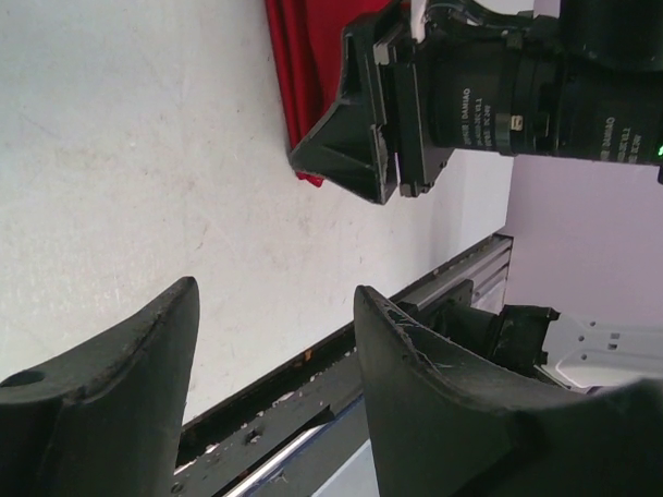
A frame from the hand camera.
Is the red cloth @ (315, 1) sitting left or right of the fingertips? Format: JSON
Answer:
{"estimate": "right"}
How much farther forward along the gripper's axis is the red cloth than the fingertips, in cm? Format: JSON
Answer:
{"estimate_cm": 22.5}
